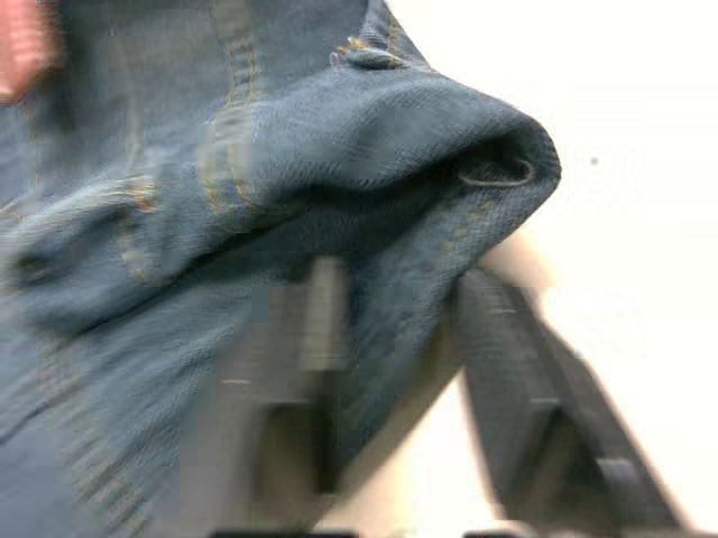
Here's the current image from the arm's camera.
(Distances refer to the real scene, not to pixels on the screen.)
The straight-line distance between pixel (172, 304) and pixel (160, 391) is 0.8 in.
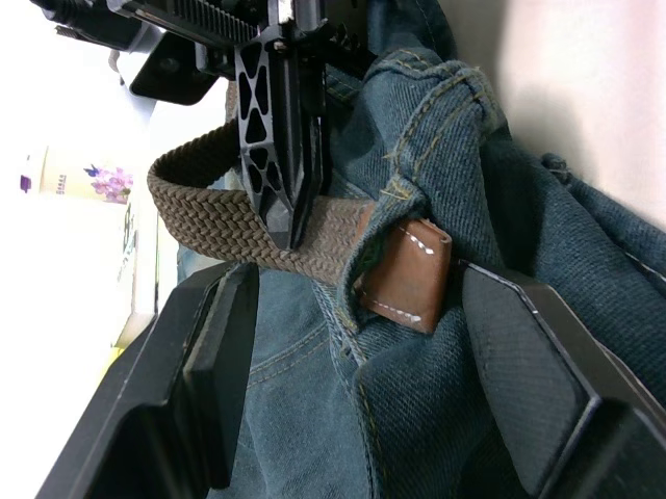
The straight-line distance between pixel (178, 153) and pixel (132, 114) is 31.9 in.
